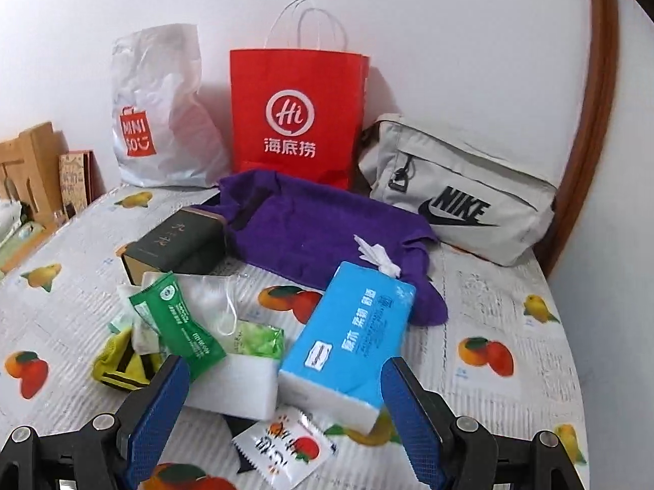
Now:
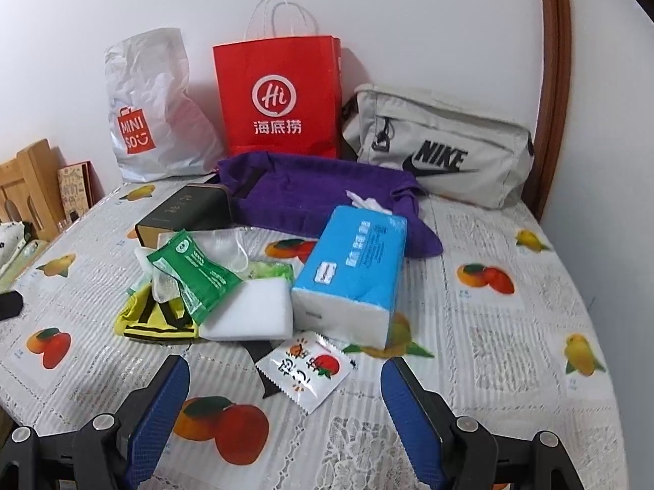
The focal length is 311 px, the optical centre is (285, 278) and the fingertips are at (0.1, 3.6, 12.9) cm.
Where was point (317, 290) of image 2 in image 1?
[306, 377]
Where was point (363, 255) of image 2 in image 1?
[362, 337]
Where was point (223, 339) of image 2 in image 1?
[201, 409]
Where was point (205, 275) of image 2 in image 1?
[187, 338]
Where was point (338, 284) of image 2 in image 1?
[329, 373]
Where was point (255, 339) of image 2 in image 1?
[234, 416]
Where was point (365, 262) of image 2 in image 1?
[363, 348]
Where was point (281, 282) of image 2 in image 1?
[268, 364]
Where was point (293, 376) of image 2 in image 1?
[270, 457]
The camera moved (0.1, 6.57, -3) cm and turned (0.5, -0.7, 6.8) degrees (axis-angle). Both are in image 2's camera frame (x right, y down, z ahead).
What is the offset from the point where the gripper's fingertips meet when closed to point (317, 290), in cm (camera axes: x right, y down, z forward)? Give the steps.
Same point in image 1: (306, 377)
Lens distortion: small
Without the rotation = (306, 377) rotated by (-0.5, 0.7, -6.8) degrees = (322, 377)
Disparity in y = 377 − 290 = 87 px
Pixels from centre = 377 − 278 = 99 px
Depth = (focal length × move down − pixels from centre × move ahead) / disparity = (311 × 6.57 − 99 × (-3)) / 87 = (2043.27 − (-297)) / 87 = 2340.27 / 87 = 26.9 cm
Right of the camera = (x − centre x) × depth / focal length = (317 − 285) × 26.9 / 311 = 2.8 cm
Down from the camera = (y − centre y) × depth / focal length = (290 − 278) × 26.9 / 311 = 1.0 cm
Offset = (right, down, depth) − fingertips = (2.8, 1.0, 26.9) − (0.1, 3.6, 12.9) = (2.7, -2.6, 14.0) cm
Between the fingers? no
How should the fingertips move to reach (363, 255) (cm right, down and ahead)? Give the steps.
Same point in image 1: (362, 337)
Lens distortion: small
Without the rotation = (362, 337) rotated by (-0.5, 0.7, -6.8) degrees = (373, 330)
Disparity in y = 330 − 255 = 75 px
Pixels from centre = 330 − 278 = 52 px
Depth = (focal length × move down − pixels from centre × move ahead) / disparity = (311 × 6.57 − 52 × (-3)) / 75 = (2043.27 − (-156)) / 75 = 2199.27 / 75 = 29.3 cm
Right of the camera ≈ 7.5 cm
Down from the camera ≈ -2.3 cm
Offset = (right, down, depth) − fingertips = (7.5, -2.3, 29.3) − (0.1, 3.6, 12.9) = (7.4, -5.9, 16.4) cm
Between the fingers? no
